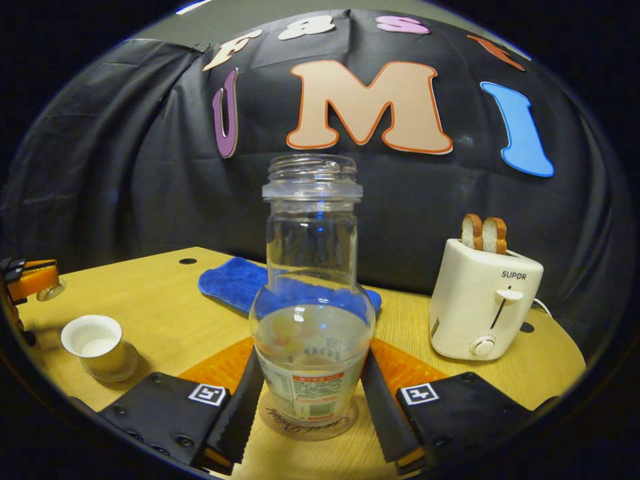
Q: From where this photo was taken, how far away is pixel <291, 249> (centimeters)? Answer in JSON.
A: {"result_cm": 8.5}
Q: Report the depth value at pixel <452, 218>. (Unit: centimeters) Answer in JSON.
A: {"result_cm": 36.6}
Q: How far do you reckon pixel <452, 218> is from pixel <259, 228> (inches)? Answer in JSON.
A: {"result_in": 18.8}
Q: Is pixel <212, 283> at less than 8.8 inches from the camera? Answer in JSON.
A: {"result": false}
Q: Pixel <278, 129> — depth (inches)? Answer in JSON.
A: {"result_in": 18.4}
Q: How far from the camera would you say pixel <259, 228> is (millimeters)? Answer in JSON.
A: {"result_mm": 567}
